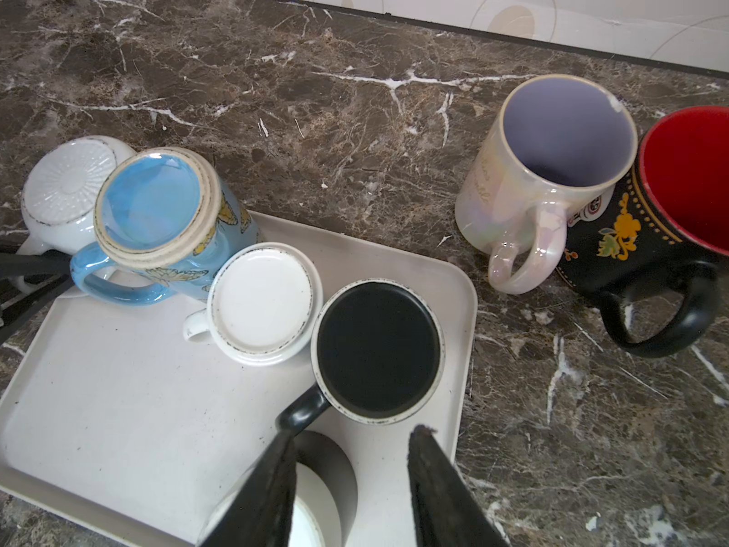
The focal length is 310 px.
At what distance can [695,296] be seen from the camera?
0.613 ft

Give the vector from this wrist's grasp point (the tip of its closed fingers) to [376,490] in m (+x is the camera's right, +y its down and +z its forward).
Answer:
(0.013, 0.111, 0.148)

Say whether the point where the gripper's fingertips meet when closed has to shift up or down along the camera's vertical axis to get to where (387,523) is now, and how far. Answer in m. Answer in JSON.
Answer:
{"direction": "down", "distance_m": 0.130}

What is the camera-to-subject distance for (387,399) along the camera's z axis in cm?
17.2

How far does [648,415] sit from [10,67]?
79.6 cm

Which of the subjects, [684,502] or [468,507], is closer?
[468,507]

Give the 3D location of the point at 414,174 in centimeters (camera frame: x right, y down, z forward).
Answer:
(5.3, -9.9, 32.9)

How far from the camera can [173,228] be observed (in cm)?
18.4

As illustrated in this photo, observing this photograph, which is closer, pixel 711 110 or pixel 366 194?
pixel 711 110

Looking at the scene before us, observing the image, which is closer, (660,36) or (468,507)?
(468,507)

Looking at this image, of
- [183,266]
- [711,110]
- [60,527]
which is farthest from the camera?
[60,527]

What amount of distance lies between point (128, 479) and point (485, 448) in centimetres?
29.5

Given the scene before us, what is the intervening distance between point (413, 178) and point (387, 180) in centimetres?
2.7

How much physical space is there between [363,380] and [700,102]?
1.555 ft

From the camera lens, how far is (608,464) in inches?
9.88

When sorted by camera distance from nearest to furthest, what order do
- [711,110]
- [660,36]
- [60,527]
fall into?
[711,110], [60,527], [660,36]

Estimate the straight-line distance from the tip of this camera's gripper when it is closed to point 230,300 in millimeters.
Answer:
144

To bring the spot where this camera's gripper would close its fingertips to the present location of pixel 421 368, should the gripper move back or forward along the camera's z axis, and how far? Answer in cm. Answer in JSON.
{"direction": "forward", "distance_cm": 8.2}

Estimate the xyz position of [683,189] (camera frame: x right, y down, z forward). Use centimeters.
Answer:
(25.9, -6.4, 25.9)

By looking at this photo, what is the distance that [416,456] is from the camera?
3.35 inches

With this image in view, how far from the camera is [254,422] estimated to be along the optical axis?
25.7 cm

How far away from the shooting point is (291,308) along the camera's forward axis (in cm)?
20.3

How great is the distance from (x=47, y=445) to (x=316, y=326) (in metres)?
0.275

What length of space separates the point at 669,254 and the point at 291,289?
243 mm

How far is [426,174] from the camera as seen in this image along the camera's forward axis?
0.329m

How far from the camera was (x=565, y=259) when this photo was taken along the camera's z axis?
279mm

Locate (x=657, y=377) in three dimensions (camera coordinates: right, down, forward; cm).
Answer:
(24.8, 8.2, 27.0)
